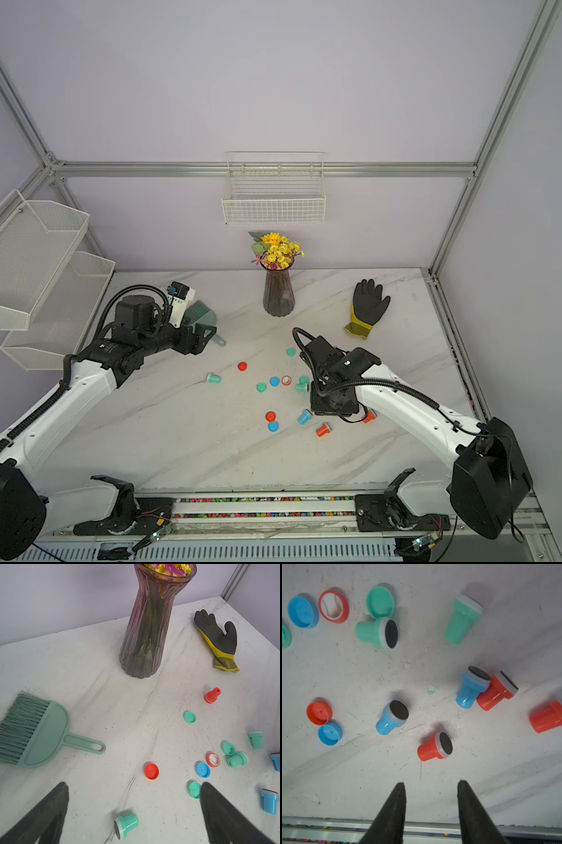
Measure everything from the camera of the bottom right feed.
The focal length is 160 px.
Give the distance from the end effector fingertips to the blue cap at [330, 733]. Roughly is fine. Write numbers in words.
sixteen centimetres

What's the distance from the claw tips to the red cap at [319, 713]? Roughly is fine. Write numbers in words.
seventeen centimetres

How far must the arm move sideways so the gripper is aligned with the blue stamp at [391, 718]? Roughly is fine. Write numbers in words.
four centimetres left

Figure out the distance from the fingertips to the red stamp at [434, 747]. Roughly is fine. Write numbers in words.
seven centimetres

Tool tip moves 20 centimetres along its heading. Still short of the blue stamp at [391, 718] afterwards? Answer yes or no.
no

